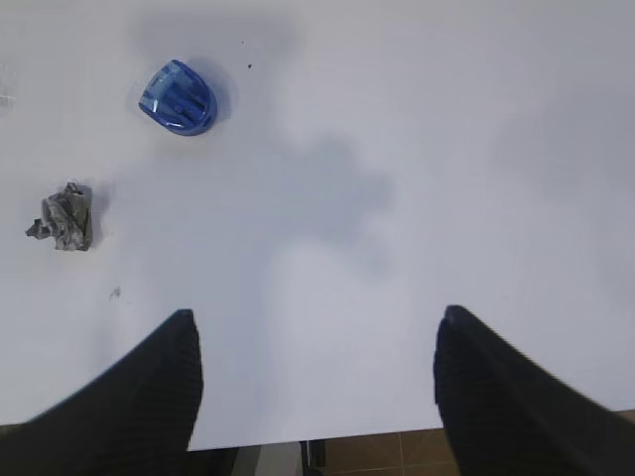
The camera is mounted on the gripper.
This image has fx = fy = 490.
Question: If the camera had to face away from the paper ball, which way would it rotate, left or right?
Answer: Right

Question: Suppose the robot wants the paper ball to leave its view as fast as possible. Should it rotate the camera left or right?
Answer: Right

